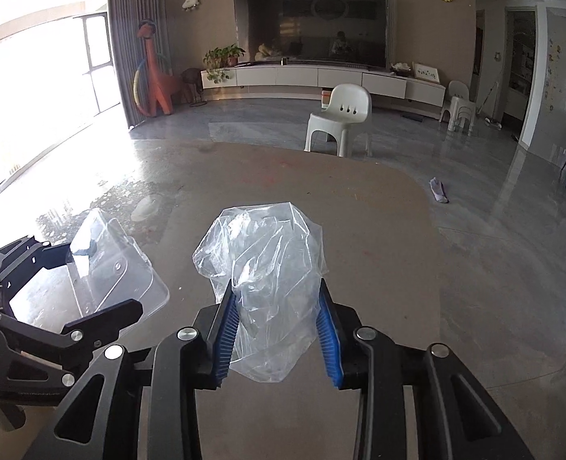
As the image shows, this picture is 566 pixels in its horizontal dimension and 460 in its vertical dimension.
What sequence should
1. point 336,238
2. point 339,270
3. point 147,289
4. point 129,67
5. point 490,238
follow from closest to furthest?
point 147,289 < point 339,270 < point 336,238 < point 490,238 < point 129,67

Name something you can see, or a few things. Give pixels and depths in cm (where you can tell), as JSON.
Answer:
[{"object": "white plastic chair", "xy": [339, 123], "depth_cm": 122.0}, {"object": "container", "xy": [115, 269], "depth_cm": 15.7}, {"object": "crumpled clear plastic bag", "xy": [266, 245]}]

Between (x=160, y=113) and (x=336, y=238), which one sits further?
(x=160, y=113)

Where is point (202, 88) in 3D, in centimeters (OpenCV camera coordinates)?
(-97.0, -171.0, 255.5)

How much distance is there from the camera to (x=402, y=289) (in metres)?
0.302

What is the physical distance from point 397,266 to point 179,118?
2.645m

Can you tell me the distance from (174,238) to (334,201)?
28.8 cm

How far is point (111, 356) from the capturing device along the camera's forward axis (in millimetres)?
60

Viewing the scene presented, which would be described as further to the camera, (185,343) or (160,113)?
(160,113)

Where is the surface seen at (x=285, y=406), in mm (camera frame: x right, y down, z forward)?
(4, 177, 204)

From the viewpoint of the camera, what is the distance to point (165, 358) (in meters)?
0.063

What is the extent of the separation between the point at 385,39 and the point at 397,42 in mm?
161

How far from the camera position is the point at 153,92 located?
7.247 feet

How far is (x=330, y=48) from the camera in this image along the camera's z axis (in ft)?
6.585

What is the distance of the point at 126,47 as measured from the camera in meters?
1.648

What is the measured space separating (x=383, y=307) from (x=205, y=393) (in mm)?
233

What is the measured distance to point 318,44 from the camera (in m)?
2.008

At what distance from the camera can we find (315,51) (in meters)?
2.061
